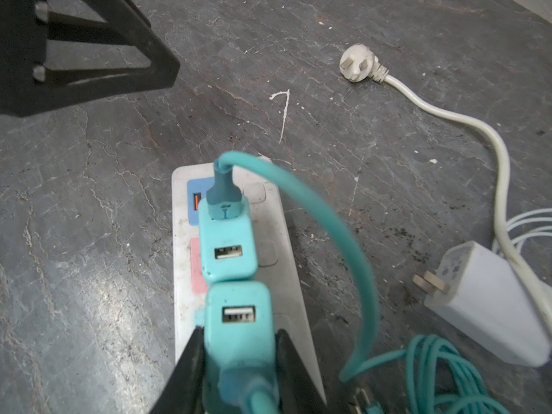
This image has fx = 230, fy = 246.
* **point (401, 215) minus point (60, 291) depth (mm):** 65
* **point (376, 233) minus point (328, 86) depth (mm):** -64
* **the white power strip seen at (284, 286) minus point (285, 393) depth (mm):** 68
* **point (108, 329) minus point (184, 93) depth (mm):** -93
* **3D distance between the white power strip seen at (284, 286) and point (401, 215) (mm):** 129
